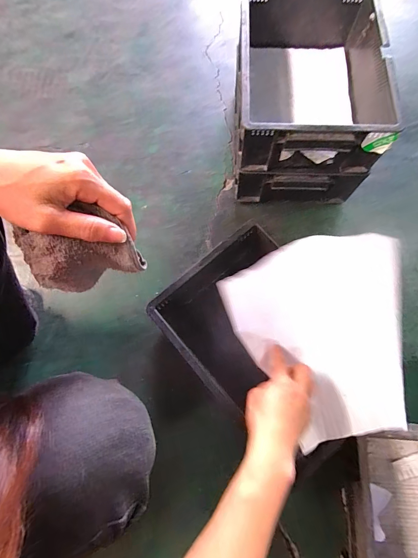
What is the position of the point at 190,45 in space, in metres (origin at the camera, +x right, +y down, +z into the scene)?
(-0.051, -0.635, 0.829)

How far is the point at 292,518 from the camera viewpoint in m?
0.517

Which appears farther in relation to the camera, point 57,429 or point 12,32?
point 12,32

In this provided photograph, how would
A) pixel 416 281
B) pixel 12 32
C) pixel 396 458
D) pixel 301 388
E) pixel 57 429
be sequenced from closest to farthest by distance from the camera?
pixel 57 429 → pixel 301 388 → pixel 396 458 → pixel 416 281 → pixel 12 32

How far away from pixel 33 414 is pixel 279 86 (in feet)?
2.213

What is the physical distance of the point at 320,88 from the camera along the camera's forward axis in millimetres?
745

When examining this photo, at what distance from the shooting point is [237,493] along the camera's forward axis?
11.68 inches

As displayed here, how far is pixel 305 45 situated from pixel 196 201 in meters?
0.418

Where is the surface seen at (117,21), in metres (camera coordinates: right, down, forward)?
(-0.262, -0.735, 0.869)

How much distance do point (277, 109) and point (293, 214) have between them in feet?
0.694

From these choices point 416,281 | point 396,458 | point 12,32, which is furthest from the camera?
point 12,32

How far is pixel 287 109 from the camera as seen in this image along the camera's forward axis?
61.1cm

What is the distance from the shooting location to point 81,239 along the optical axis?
0.794 ft

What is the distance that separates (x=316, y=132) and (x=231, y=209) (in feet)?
0.818

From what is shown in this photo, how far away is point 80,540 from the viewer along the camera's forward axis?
8.79 inches

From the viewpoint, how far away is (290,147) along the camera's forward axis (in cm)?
49.6

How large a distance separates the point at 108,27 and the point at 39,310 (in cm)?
81.6

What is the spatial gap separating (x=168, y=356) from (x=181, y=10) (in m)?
0.962

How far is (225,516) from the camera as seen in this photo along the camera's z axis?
0.288 m

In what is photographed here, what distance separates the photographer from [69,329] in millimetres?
604

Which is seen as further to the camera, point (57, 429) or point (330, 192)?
point (330, 192)

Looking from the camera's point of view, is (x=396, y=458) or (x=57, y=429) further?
(x=396, y=458)

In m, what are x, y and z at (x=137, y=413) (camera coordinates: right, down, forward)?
(-0.061, 0.115, 0.266)
